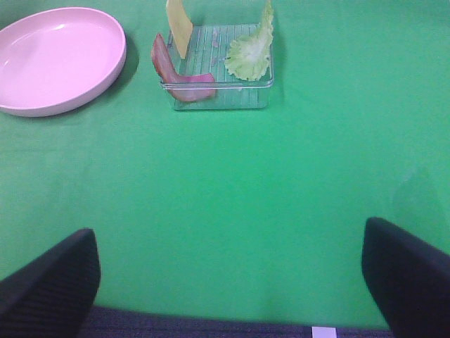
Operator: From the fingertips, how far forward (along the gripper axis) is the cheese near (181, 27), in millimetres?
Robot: 427 millimetres.
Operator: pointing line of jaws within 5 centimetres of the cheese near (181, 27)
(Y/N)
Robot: N.
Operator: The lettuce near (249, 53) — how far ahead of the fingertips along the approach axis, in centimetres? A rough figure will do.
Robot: 41 centimetres.
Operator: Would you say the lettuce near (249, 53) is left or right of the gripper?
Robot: Right.
